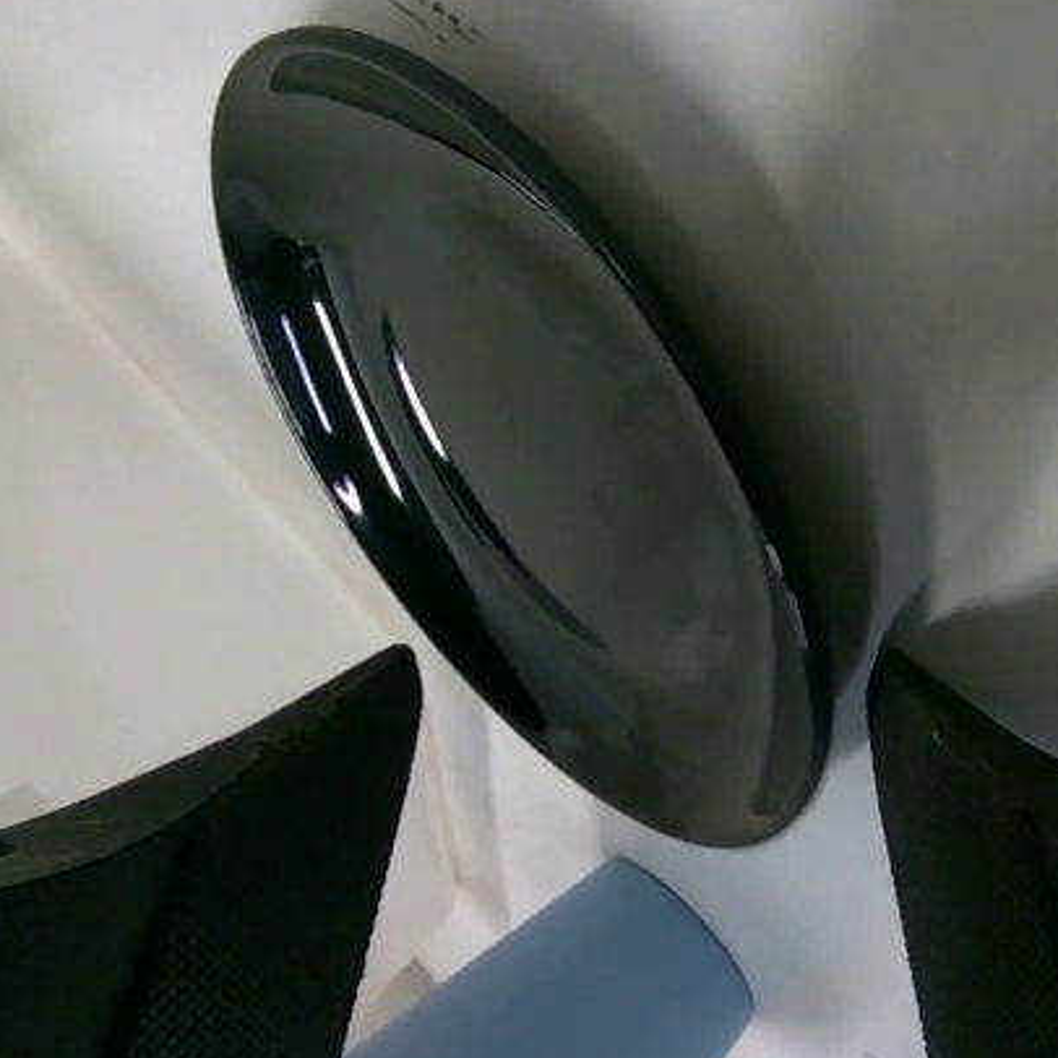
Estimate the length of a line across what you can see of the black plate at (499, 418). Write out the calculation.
Real size: about 14.0 cm
Edges: (261, 45), (782, 825)
Apparent size = sqrt((782 - 261)^2 + (825 - 45)^2) = 938 px
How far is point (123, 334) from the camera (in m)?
0.38
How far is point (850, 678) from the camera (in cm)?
15.3
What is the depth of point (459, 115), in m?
0.12
